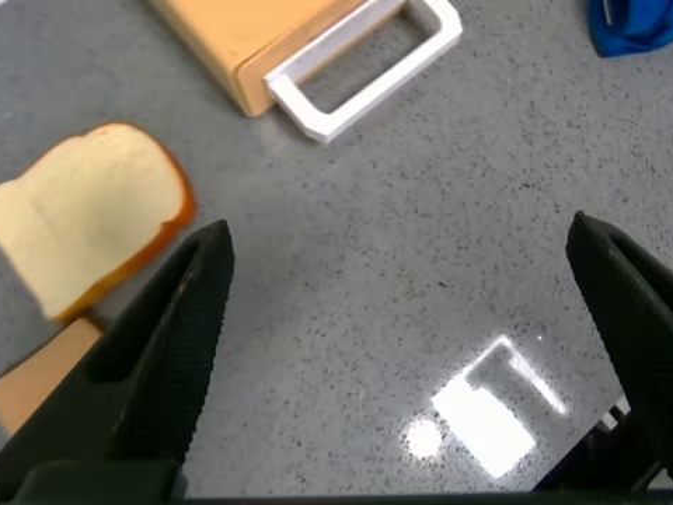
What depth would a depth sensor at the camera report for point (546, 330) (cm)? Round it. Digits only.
34
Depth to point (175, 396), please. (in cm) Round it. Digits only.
9
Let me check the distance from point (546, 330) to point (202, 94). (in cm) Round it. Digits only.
33
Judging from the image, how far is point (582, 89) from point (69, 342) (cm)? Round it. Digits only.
44
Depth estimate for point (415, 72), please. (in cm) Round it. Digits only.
33
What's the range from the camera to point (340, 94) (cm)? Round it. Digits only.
37
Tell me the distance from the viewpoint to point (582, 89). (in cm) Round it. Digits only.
37
